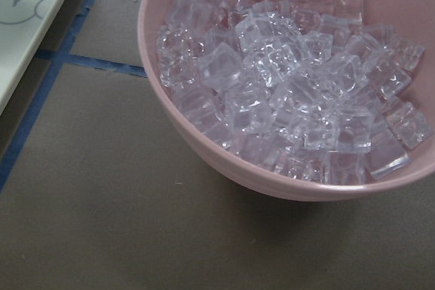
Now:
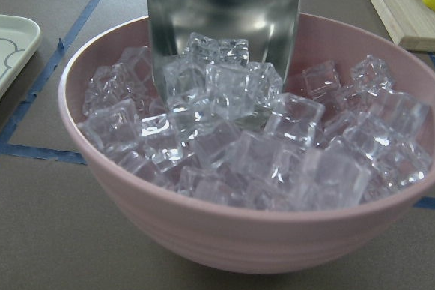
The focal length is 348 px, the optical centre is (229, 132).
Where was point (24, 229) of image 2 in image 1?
[94, 128]
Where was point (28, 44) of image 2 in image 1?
out of view
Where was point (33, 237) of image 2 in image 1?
[102, 134]
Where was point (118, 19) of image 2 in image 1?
out of view
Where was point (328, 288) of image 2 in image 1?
hidden
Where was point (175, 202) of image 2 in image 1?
moved
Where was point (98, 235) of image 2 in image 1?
[156, 137]
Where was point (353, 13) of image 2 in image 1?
out of view
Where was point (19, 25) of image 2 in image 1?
out of view
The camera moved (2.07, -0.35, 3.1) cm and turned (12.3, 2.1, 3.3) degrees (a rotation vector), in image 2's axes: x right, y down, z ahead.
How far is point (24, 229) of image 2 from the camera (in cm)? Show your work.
Match in image 1: (94, 128)
Lens distortion: small
Without the rotation = (94, 128) rotated by (-12.3, -2.1, -3.3) degrees = (78, 213)
Disparity in x = 78 − 24 = 54 px
Pixels from centre = 78 − 229 = -151 px
Depth = (focal length × move right − pixels from centre × move ahead) / disparity = (348 × 2.07 − (-151) × 3.1) / 54 = (720.36 − (-468.1)) / 54 = 1188.46 / 54 = 22.0 cm
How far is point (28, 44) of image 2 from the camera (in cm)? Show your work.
Match in image 1: out of view, so can't triangulate
Estimated depth ≈ 33.6 cm
